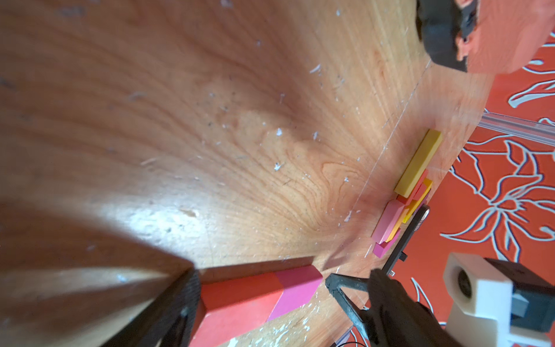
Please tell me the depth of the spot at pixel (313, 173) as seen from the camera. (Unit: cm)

12.4 centimeters

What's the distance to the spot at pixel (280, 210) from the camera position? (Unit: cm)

11.9 centimeters

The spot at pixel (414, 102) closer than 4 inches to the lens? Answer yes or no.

no

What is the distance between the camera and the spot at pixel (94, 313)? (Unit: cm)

7.4 centimeters

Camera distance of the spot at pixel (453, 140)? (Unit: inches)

16.1 inches

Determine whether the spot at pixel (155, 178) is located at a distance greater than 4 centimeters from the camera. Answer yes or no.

yes

